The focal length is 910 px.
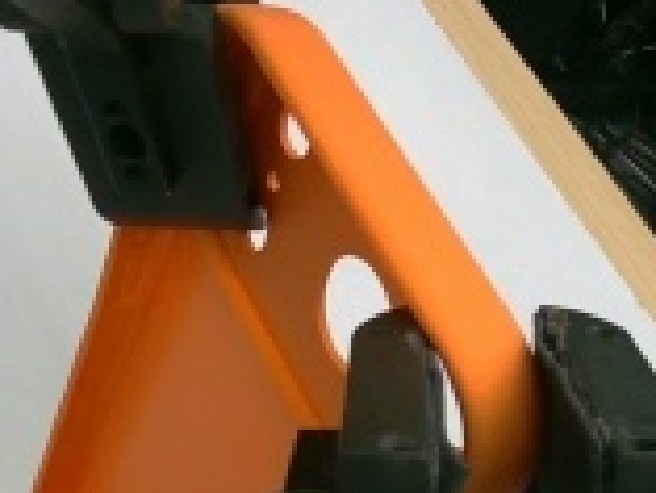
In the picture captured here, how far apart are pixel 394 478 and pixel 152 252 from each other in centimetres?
8.1

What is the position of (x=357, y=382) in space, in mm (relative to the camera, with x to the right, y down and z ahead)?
(3, 12, 82)

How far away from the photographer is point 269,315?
0.12 m

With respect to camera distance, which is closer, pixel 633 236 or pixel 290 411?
pixel 290 411

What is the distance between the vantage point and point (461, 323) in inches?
3.41

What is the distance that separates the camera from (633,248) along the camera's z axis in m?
0.52

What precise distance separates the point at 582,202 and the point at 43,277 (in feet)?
1.10

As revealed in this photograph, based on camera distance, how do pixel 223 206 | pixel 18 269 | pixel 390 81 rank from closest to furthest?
pixel 223 206, pixel 18 269, pixel 390 81

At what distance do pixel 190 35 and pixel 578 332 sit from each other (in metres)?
0.06

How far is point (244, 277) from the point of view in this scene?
0.13 m

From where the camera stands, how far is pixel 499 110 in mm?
500

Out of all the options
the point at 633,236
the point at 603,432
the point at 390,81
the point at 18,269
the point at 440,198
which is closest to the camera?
the point at 603,432

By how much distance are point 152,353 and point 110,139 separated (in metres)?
0.06

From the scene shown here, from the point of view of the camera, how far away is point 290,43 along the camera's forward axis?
0.10m

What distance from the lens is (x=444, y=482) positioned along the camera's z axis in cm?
7.3

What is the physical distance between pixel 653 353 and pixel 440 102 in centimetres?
16.8

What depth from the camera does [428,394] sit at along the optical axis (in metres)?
0.08

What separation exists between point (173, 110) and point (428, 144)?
0.35 m

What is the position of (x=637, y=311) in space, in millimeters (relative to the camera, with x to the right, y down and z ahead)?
(156, 33, 445)

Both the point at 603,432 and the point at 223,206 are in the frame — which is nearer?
the point at 603,432

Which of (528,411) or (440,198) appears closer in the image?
(528,411)

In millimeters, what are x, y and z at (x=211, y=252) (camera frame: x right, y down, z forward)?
(-16, 1, 132)

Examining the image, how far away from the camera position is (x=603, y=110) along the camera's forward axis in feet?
6.48
